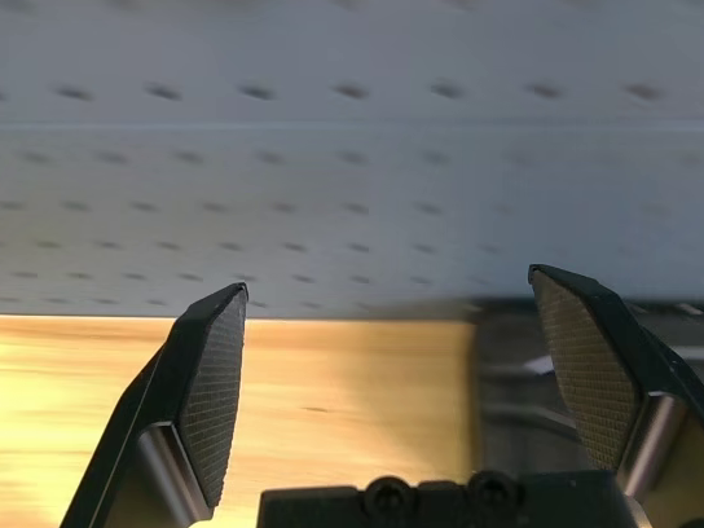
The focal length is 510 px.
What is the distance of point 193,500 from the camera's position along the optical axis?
0.08 m

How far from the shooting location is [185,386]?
0.264 feet

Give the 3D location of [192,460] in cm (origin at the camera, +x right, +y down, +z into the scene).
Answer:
(-2.5, 3.1, 8.0)

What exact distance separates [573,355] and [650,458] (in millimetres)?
26

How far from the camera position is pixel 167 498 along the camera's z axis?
0.261 ft

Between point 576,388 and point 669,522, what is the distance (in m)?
0.03

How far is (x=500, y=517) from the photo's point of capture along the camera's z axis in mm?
61

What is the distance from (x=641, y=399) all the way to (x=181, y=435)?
0.07 metres

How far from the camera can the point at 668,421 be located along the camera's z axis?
7.8cm

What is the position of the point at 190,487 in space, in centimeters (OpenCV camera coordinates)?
(-2.6, 3.6, 8.2)

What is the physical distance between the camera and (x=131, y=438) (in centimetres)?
7.2

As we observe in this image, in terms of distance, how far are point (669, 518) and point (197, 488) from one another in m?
0.08

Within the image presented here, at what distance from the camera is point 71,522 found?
0.06 meters

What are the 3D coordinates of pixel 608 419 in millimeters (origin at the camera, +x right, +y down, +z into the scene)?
(46, 28, 89)

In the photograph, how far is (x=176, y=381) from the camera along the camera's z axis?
82mm

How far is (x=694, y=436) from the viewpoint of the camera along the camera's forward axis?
0.243 feet
